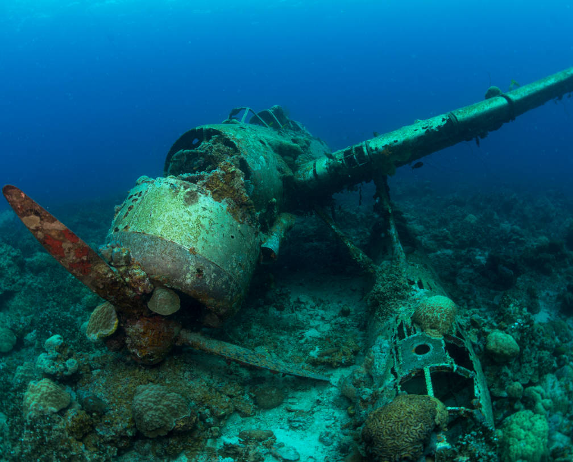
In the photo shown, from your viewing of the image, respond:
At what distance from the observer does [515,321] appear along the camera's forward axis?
4953 mm

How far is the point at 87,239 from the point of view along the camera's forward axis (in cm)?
1548

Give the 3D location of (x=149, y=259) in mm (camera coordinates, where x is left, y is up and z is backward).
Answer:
(1897, -390, -4258)

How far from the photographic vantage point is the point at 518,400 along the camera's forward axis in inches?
157

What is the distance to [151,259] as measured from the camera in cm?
425

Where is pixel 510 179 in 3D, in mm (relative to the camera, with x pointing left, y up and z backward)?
(-22258, 5106, -30453)

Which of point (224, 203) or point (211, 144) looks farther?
point (211, 144)

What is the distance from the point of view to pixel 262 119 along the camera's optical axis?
39.4 feet

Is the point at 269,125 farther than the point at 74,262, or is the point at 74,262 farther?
the point at 269,125

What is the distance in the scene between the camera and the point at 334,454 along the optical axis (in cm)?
374

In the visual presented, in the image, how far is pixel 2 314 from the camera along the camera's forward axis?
8.22 metres

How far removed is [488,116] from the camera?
27.3 feet

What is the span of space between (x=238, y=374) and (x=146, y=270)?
2.36 metres

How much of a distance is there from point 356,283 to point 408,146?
3.83 meters

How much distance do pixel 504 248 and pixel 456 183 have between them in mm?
19043

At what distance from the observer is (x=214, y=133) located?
22.5 ft

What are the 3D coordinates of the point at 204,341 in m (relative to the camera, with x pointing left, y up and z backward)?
(1.25, -1.67, -4.66)

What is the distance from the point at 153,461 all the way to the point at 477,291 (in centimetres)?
808

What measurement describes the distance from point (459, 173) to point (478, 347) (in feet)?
118

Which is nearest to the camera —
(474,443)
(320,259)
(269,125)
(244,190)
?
(474,443)

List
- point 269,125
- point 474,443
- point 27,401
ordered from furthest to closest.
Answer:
1. point 269,125
2. point 27,401
3. point 474,443

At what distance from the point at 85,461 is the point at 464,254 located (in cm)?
1090
